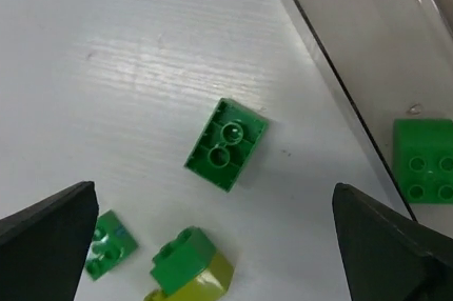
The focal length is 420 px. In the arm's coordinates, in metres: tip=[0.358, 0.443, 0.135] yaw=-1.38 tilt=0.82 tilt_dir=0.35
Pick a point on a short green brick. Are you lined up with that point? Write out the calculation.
Short green brick: at (183, 257)
Spot straight below the gripper: (247, 163)
Gap right in the image ≈ -0.036 m
Gap up in the image ≈ -0.056 m
Image right, in the arm's axes = (cos(yaw), sin(yaw)) = (cos(-1.38), sin(-1.38)) = (0.190, -0.982)
Image up, in the arm's axes = (-sin(yaw), cos(yaw)) = (0.982, 0.190)
Move = gap right × image right + gap up × image up = -0.036 × (0.190, -0.982) + (-0.056) × (0.982, 0.190) = (-0.062, 0.025) m
New position = tip + move = (0.358, 0.443) + (-0.062, 0.025) = (0.296, 0.468) m
Distance to move = √((-0.062)² + 0.025²) = 0.067 m
Lined up (within 0.02 m)? 0.067 ≥ 0.02, so no
